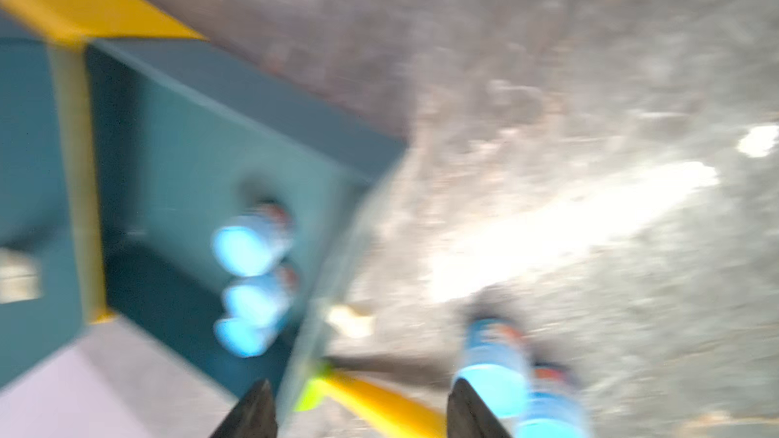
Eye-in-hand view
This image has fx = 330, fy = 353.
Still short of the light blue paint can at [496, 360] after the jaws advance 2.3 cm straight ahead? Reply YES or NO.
YES.

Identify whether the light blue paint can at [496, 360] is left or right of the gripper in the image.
right

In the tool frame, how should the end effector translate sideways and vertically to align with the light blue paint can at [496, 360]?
6.8 cm right, 4.4 cm down.

